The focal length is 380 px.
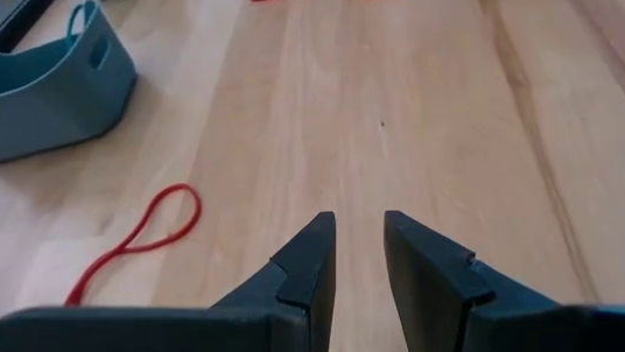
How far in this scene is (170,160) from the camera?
0.24 metres

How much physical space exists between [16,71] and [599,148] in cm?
42.8

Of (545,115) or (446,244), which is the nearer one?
(446,244)

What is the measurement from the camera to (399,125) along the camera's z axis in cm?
20.4

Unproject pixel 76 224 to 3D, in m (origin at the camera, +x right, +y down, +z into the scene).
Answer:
(-0.146, 0.030, 0.237)

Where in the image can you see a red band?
(139,240)

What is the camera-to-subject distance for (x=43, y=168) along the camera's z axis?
11.16 inches

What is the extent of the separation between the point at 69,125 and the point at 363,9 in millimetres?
224

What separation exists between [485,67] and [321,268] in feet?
0.61

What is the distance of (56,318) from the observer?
36mm

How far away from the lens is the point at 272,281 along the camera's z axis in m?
0.07

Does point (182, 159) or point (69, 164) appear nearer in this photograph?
point (182, 159)

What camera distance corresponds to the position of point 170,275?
0.19 meters

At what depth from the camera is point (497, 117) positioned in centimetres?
18.8

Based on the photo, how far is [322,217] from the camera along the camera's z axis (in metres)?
0.10

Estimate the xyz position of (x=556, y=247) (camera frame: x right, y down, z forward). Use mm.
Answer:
(96, 28, 145)

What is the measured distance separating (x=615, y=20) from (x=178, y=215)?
10.42 inches

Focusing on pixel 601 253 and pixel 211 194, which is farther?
pixel 211 194
